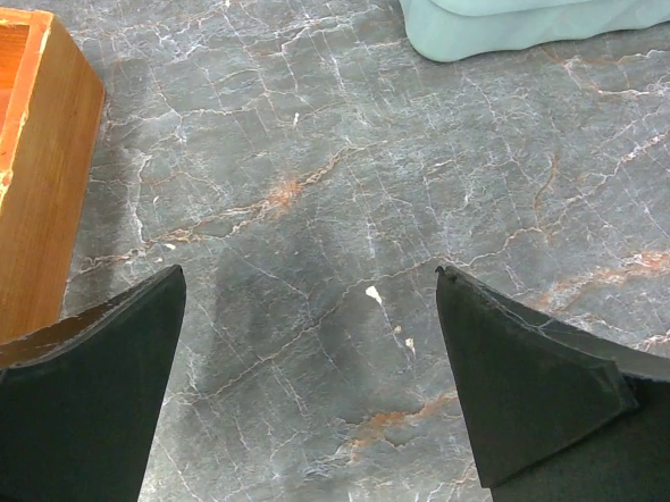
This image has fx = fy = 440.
the wooden compartment tray at (31, 184) depth value	15 cm
lateral correction for the wooden compartment tray at (31, 184)	left
